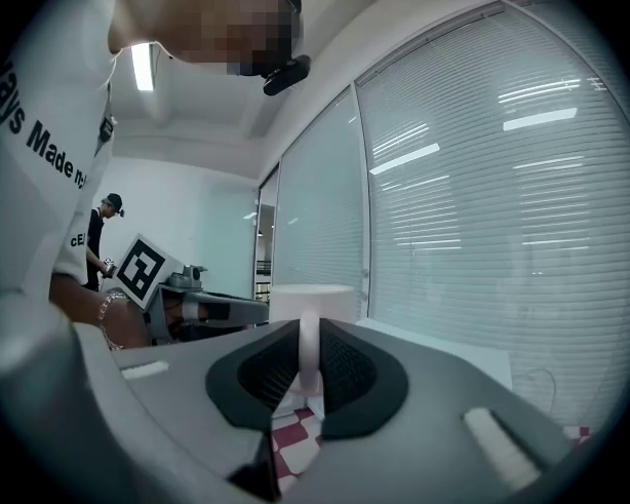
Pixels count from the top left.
What depth does the camera see the spot at pixel 383,152 at in inches? Reply in plain English. -> The spot at pixel 383,152 sits about 23.8 in away.
Please determine how far apart the spot at pixel 359,156 and the spot at pixel 383,152 are. Measure in inches. Reply in plain English. -> It's about 5.8 in.
What is the distance between the cup at 309,299 and the spot at pixel 232,144, measured point to point in inches? Reply in plain English. -> I'd say 136.7 in.
How far does the cup at 309,299 lie from the point of view of this shot in inches? Reply in plain English. -> That's 4.6 in.
The spot at pixel 296,180 is less than 20 in from camera, true? -> No.
Depth reading at the spot at pixel 314,177 in inches? Reply in plain English. -> Around 42.5 in.
